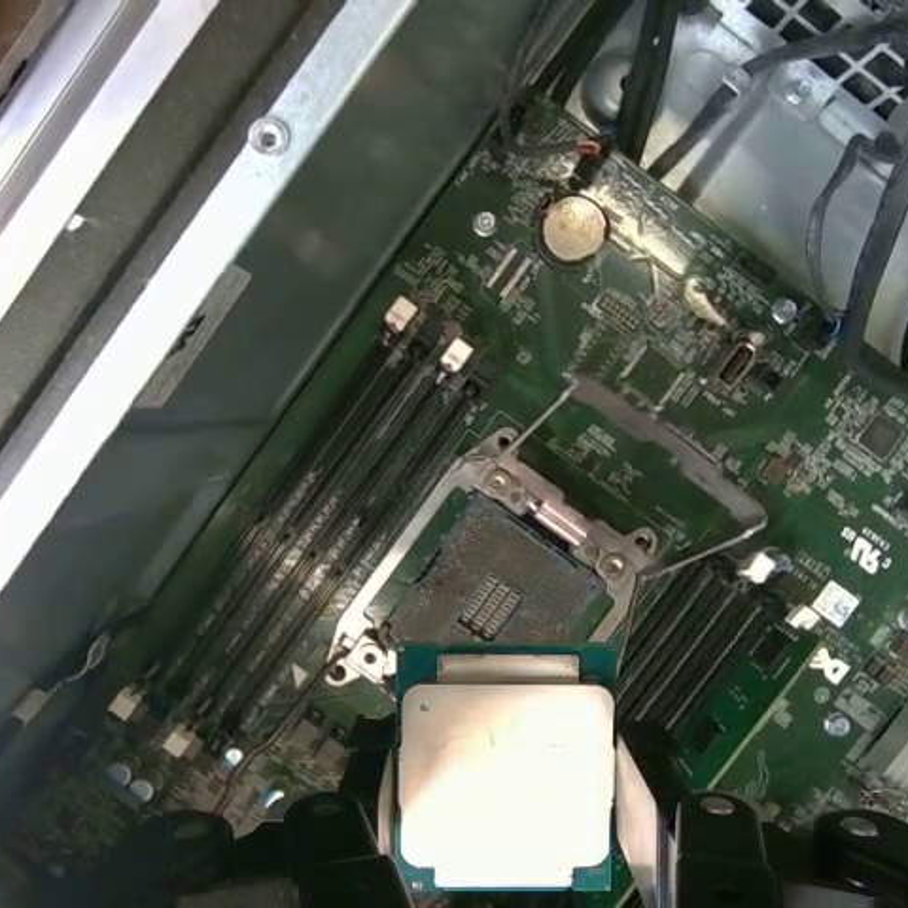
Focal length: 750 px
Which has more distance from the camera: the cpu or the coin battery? coin battery
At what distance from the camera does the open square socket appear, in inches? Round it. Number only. 10
